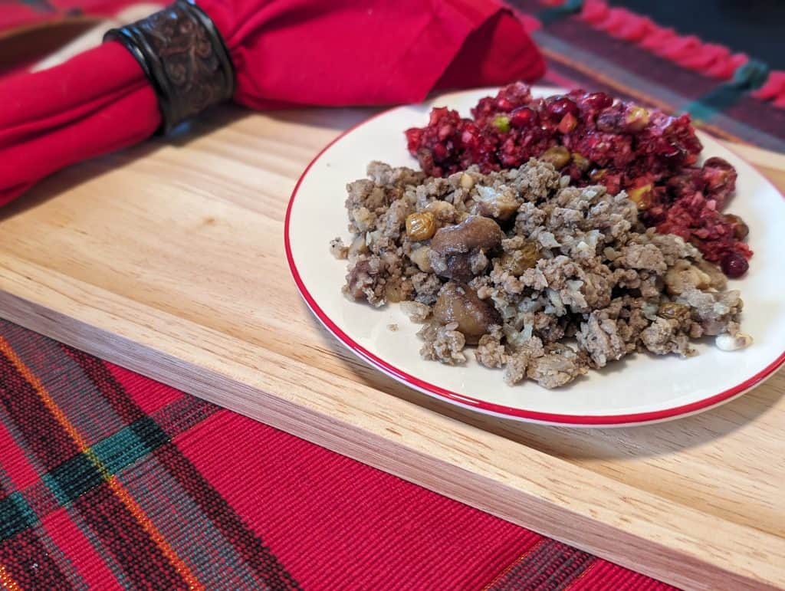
the cranberry relish at (596,158) longest dimension: 5 inches
the food on plate at (528,271) actual length: 6 inches
the cranberry relish at (596,158) ↔ the food on plate at (528,271) distance: 3 inches
measured depth of the food on plate at (528,271): 14 inches
